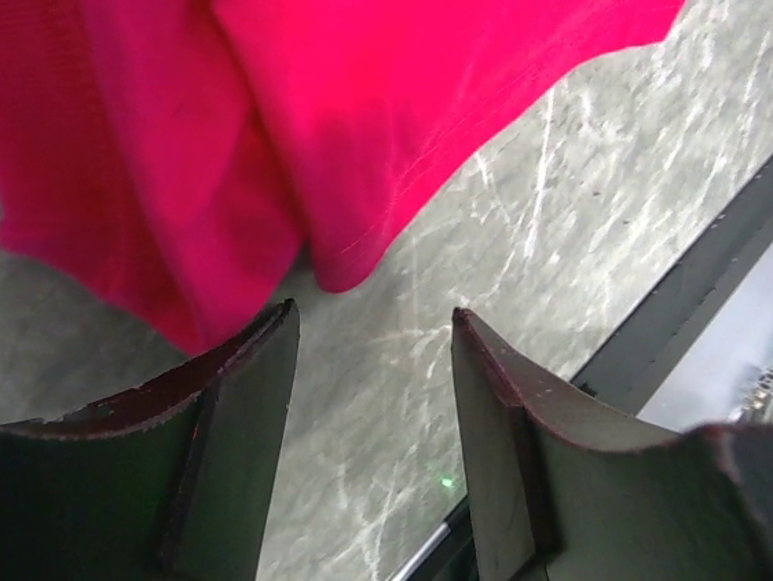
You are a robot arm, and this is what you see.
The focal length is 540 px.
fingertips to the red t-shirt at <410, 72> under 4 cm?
no

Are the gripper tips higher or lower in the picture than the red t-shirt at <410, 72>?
lower

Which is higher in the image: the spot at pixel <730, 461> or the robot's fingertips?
the robot's fingertips

